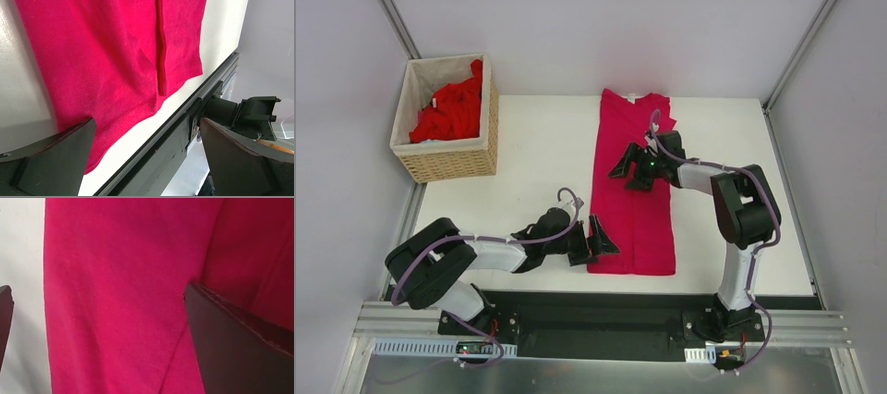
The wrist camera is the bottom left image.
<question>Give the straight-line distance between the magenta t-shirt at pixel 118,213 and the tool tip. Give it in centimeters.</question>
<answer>Approximately 4.2cm</answer>
